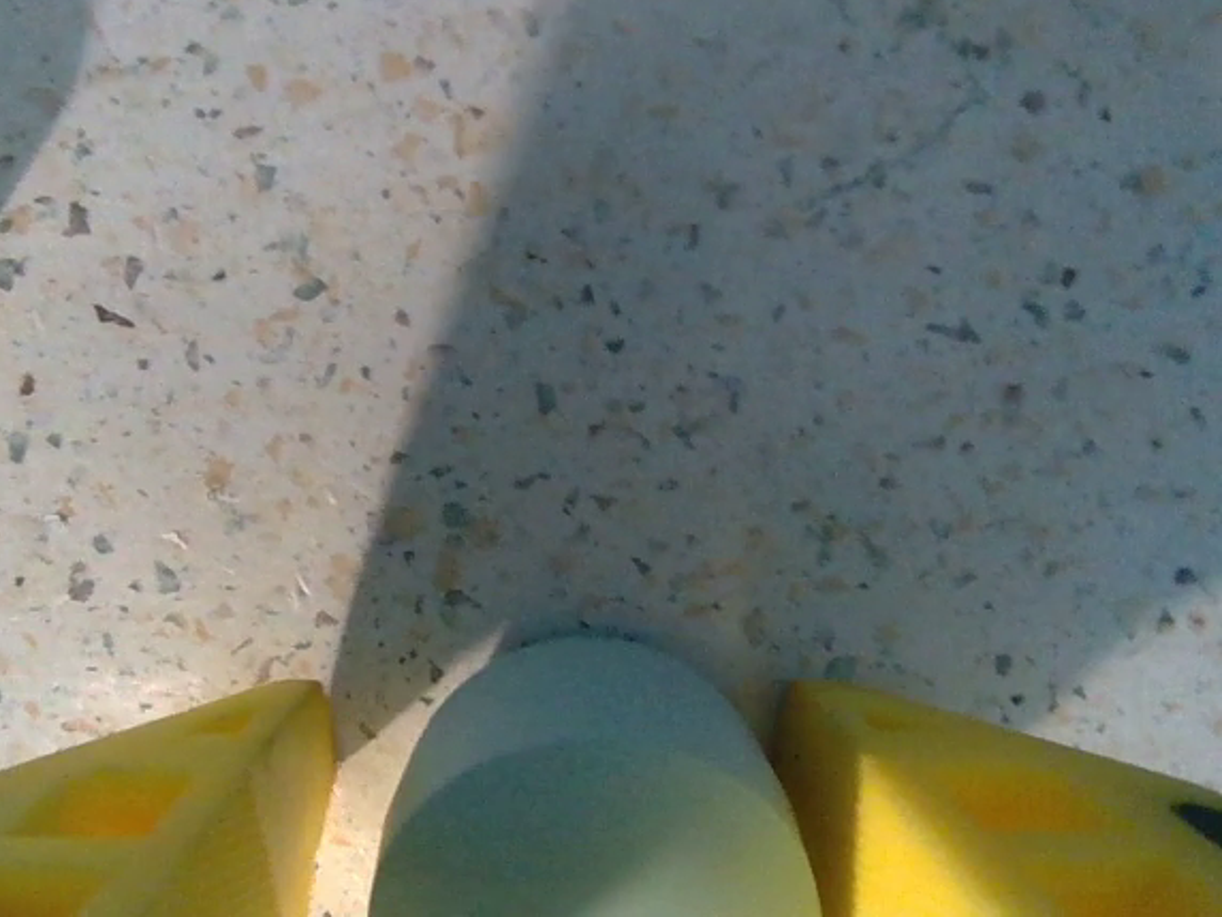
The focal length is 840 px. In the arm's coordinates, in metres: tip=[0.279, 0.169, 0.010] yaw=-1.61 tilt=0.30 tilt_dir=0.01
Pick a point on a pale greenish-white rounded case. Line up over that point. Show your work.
Pale greenish-white rounded case: at (592, 789)
Where the gripper would land: (553, 723)
Offset right in the picture ≈ 0.004 m
Offset up in the picture ≈ 0.007 m (as if seen from straight overhead; perspective puts the point's pixel below the landing spot)
Picture right, in the arm's axes = (cos(yaw), sin(yaw)) = (cos(-1.61), sin(-1.61)) = (-0.039, -0.999)
Picture up, in the arm's axes = (-sin(yaw), cos(yaw)) = (0.999, -0.039)
Move = offset right · picture right + offset up · picture up = 0.004 · (-0.039, -0.999) + 0.007 · (0.999, -0.039) = (0.007, -0.004) m
Goal = tip + move = (0.279, 0.169) + (0.007, -0.004) = (0.286, 0.165) m
Distance to move = √(0.007² + (-0.004)²) = 0.008 m
Already lined up (within 0.02 m)? 0.008 < 0.02, so yes
